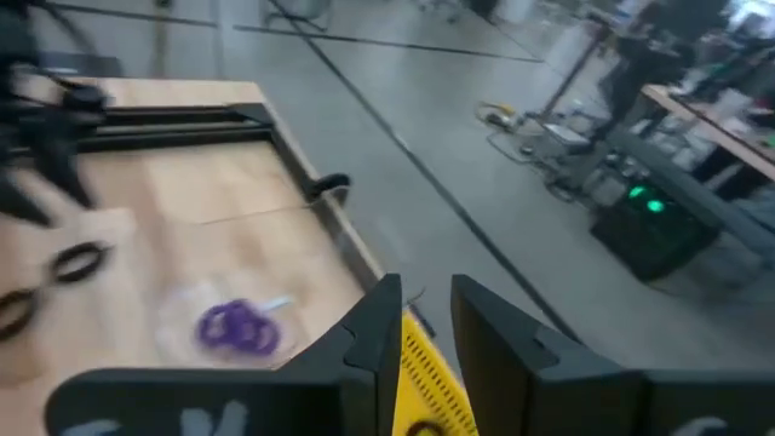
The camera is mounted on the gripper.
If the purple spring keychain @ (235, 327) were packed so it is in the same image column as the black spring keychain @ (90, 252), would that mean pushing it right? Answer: no
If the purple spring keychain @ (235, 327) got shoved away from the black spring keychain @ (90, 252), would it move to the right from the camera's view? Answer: yes
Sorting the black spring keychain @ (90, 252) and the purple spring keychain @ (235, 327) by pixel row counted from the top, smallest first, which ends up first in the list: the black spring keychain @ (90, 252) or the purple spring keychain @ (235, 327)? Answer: the black spring keychain
